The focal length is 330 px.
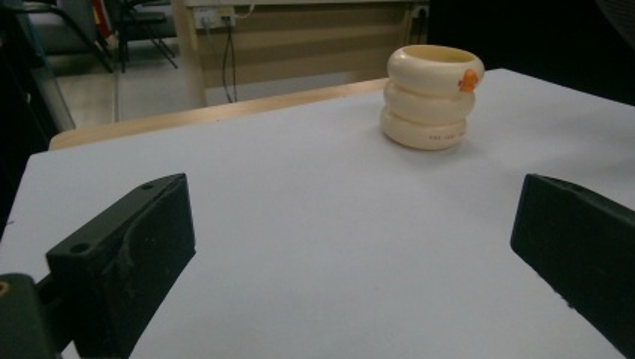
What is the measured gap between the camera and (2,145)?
1.104 m

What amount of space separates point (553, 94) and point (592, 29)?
2.650 ft

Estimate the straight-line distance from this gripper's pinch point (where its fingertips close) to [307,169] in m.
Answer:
0.230

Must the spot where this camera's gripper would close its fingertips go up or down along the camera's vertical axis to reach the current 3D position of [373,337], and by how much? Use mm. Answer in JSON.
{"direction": "down", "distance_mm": 91}

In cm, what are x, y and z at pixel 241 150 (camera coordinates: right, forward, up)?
(-8.6, 37.0, 3.4)

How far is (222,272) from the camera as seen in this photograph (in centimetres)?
22.7

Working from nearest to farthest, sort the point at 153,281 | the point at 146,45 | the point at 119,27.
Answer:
the point at 153,281, the point at 119,27, the point at 146,45

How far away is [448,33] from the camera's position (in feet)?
4.884

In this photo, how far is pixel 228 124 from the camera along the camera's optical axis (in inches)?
16.74

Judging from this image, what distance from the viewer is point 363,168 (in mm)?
347

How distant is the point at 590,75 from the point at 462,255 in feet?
4.142

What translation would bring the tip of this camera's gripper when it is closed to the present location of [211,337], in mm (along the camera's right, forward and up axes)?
(-71, 77, -90)

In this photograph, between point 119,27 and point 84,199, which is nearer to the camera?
point 84,199

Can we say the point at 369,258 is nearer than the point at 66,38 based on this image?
Yes

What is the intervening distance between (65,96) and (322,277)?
114.74 inches

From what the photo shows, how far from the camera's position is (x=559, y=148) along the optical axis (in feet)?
1.295

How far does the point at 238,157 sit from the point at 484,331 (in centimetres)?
27.4

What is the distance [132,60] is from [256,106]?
3.317 m

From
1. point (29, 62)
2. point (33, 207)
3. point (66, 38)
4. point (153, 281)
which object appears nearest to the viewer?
point (153, 281)

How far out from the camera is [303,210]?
11.30 inches

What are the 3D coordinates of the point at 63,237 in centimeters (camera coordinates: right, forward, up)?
(-19.8, 25.2, -4.5)

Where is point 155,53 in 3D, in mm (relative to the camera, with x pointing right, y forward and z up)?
(-1704, 3391, 1332)

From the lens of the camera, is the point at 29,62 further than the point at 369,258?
Yes

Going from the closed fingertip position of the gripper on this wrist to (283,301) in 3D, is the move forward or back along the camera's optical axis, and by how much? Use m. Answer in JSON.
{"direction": "forward", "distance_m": 0.098}

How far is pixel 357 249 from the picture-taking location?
0.821 feet

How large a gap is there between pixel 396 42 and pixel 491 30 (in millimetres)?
632

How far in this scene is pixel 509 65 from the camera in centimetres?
132.7
